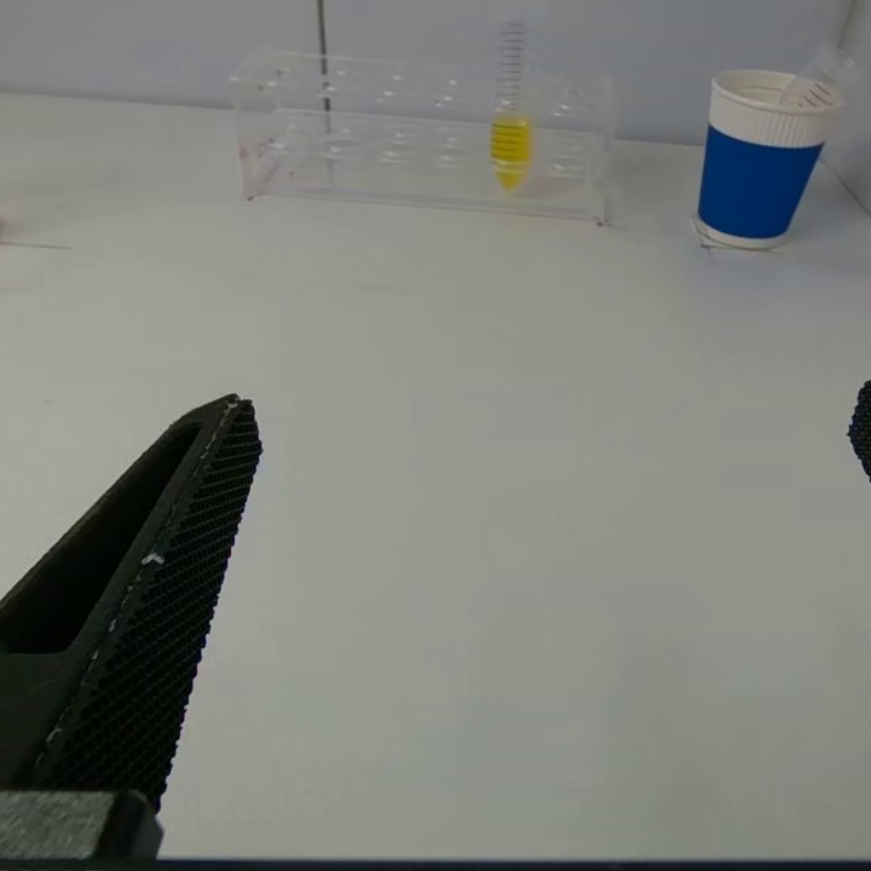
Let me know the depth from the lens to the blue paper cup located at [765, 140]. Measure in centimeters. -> 45.1
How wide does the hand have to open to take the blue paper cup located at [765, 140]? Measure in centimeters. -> 6.3
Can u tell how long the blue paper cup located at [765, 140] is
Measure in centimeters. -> 11.0
